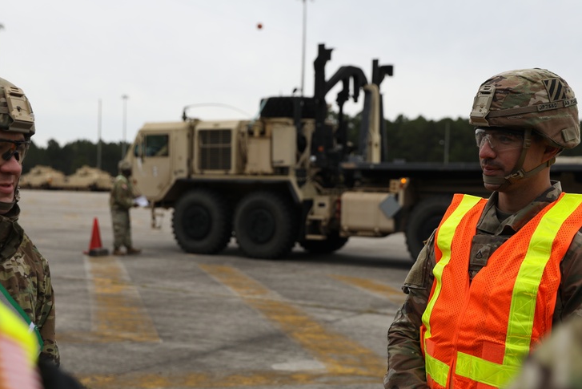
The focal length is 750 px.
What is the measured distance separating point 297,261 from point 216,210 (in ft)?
5.93

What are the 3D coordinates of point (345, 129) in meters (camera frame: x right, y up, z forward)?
(1.02, 1.21, 14.06)

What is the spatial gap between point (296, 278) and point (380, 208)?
2.28 meters

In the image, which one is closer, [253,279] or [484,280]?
[484,280]

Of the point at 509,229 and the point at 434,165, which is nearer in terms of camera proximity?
the point at 509,229

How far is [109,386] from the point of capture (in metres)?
5.24

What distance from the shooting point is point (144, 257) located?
43.1 ft

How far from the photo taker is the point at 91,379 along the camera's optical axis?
5381 millimetres

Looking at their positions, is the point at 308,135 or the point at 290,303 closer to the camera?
the point at 290,303

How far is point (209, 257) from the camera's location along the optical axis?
13632 millimetres

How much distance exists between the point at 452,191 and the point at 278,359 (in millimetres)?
7014

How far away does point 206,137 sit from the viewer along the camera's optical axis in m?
14.3

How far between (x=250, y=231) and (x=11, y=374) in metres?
12.7

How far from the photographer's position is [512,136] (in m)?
2.43

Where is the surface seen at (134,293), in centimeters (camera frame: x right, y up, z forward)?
(-193, -122, 920)

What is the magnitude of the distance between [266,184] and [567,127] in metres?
11.5

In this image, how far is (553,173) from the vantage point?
11.3 m

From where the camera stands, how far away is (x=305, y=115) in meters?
13.7

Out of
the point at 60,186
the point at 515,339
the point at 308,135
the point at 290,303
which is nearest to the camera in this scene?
the point at 515,339

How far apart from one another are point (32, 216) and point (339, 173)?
43.3ft

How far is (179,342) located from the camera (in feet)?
21.7

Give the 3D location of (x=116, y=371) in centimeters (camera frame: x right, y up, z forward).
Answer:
(-132, -134, 563)

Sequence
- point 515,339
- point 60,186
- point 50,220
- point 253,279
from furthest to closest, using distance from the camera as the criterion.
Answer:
point 60,186 > point 50,220 > point 253,279 > point 515,339
